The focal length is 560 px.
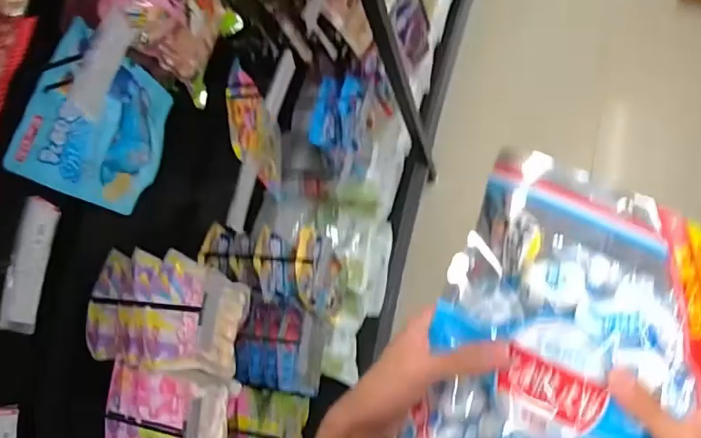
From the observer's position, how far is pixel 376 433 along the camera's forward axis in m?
0.398

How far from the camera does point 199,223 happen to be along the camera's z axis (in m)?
1.148

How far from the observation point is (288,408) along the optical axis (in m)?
1.044

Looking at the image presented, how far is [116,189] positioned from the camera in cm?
64.1

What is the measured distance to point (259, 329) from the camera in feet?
3.631

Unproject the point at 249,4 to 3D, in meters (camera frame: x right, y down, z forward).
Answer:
(-0.221, -0.428, 1.048)

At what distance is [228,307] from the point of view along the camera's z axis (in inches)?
35.40

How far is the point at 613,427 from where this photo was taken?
1.043 feet

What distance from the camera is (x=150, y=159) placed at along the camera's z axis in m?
0.675

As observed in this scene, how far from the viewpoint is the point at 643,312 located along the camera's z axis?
1.069ft
